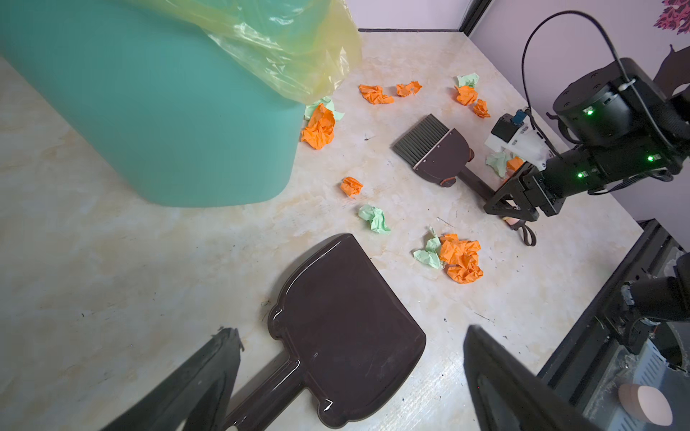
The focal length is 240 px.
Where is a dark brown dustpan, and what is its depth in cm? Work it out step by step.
Pixel: (346, 328)
Endpoints: (268, 321), (399, 386)
Apparent size = √((399 − 268)² + (386 − 321)²) = 146 px
Actual size ≈ 16.0 cm
Depth = focal length × actual size ÷ apparent size = 240 × 16.0 ÷ 146 = 26.3 cm
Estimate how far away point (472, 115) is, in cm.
57.3
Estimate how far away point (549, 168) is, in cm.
34.8
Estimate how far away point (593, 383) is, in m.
0.345
